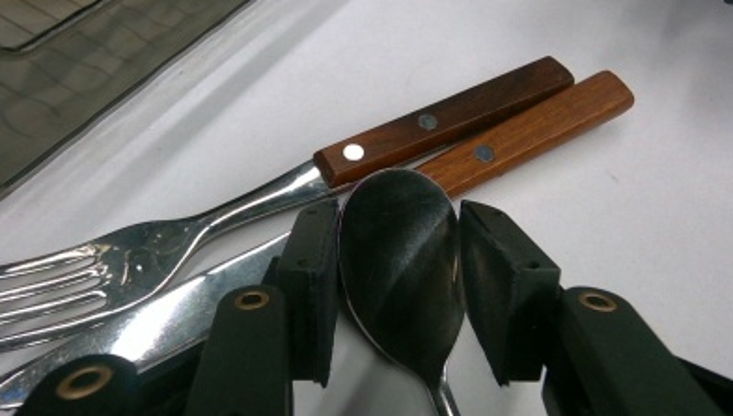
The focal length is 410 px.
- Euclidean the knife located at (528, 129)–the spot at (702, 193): 65mm.
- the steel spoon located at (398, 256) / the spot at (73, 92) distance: 107mm.
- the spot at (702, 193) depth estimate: 137mm.
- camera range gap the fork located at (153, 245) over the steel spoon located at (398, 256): 22mm.
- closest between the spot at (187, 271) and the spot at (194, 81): The spot at (187, 271).
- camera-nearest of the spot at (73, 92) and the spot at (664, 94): The spot at (73, 92).
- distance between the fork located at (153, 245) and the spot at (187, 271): 12mm.
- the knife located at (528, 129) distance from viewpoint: 132mm.
